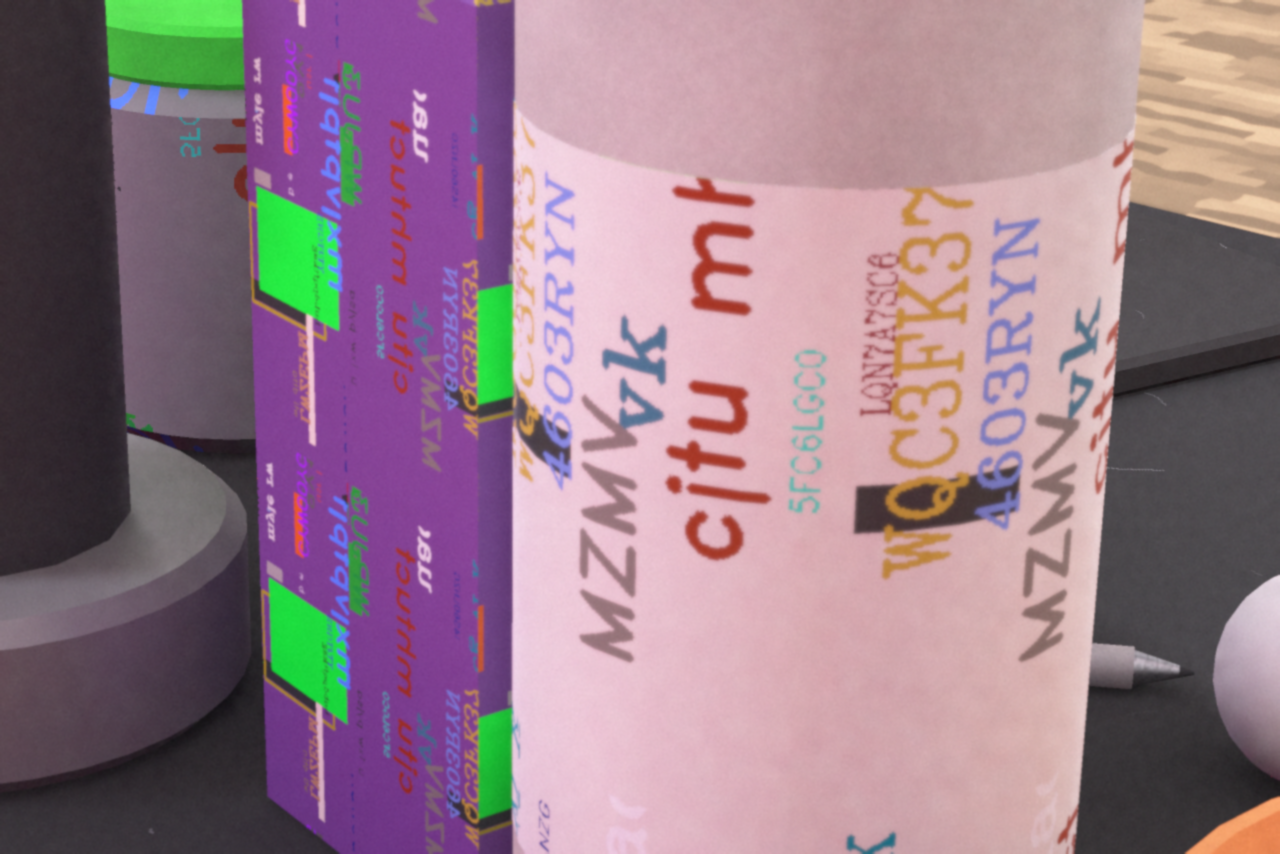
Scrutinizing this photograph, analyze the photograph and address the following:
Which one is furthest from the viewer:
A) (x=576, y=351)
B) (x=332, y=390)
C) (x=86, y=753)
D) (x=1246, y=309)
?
(x=1246, y=309)

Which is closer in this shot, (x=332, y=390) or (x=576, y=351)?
(x=576, y=351)

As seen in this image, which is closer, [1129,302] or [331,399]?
[331,399]

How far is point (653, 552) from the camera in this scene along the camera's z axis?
395 millimetres

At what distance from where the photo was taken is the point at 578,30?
37.9 centimetres

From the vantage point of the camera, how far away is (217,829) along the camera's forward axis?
1.719 feet

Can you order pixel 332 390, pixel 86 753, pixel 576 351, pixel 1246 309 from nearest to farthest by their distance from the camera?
pixel 576 351, pixel 332 390, pixel 86 753, pixel 1246 309

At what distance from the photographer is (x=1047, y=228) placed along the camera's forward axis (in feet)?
1.252

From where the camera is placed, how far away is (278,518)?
507 mm

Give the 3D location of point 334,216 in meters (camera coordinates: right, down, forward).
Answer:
(-0.050, -0.034, 0.469)

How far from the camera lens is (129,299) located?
0.679 metres

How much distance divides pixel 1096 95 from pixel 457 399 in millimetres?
119

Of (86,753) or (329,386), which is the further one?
(86,753)

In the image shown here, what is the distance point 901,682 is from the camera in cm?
39.6

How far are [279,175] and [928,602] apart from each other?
14.9cm

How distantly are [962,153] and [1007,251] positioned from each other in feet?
0.053

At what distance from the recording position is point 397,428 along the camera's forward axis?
467mm

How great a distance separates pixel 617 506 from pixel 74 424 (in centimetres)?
17.9

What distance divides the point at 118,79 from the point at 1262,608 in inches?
11.59

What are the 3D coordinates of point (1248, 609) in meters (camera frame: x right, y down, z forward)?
(0.114, 0.034, 0.537)

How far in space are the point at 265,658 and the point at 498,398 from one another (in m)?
0.100

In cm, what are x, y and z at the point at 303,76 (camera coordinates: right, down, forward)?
(-5.5, -5.7, 46.8)

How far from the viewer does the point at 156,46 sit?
65.6cm
